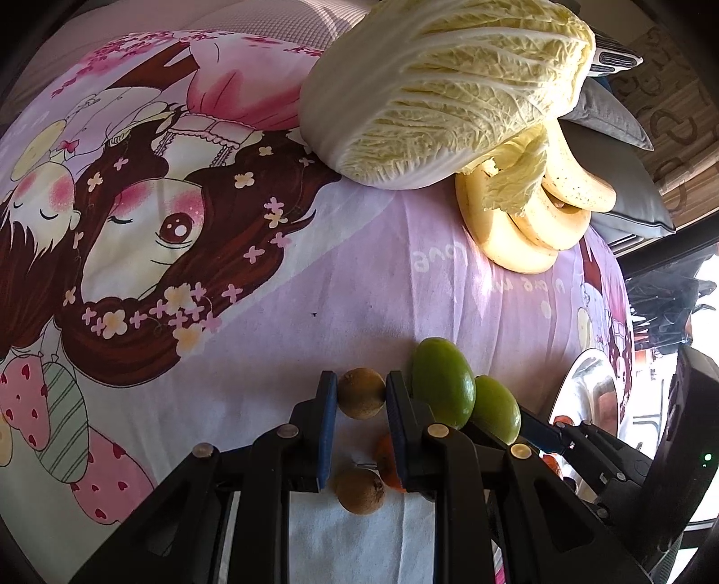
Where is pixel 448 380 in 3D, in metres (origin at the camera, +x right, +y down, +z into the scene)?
(0.046, 0.037, 0.134)

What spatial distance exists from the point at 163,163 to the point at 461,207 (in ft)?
0.68

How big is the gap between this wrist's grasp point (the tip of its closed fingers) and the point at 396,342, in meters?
0.04

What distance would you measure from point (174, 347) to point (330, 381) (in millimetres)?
80

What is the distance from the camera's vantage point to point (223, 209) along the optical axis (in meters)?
0.14

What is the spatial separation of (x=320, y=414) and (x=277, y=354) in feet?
0.17

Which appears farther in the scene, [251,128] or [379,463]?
[251,128]

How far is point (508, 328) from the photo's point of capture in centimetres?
19.5

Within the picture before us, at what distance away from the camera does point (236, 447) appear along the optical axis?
0.11 metres

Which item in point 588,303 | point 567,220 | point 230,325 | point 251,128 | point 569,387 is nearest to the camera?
point 230,325

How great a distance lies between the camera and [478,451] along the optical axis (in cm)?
7.0

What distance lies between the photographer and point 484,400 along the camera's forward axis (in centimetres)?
14.0

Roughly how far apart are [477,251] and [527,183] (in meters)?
0.09

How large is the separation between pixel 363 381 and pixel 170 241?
0.12 meters

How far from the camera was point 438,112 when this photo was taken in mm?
91

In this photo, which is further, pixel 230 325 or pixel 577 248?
pixel 577 248

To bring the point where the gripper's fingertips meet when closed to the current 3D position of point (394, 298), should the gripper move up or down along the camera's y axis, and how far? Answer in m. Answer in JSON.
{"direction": "up", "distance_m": 0.041}

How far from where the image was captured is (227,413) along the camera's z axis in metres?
0.12

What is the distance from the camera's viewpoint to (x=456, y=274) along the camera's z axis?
0.18 meters

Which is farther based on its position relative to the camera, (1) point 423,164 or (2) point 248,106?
(2) point 248,106

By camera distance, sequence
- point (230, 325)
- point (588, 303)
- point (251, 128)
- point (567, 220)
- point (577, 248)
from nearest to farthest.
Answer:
point (230, 325), point (251, 128), point (567, 220), point (588, 303), point (577, 248)

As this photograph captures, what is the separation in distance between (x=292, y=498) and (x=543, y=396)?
0.22 metres

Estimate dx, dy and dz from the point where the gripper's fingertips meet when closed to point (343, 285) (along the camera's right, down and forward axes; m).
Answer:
(-0.008, -0.048, 0.020)

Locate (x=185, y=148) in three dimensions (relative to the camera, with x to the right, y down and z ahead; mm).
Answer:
(-111, -103, 129)

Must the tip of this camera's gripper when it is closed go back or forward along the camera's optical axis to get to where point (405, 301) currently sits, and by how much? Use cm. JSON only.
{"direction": "forward", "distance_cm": 3.1}

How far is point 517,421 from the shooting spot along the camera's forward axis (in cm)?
13.5

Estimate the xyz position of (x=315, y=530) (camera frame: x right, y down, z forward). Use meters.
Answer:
(-0.024, 0.122, 0.114)
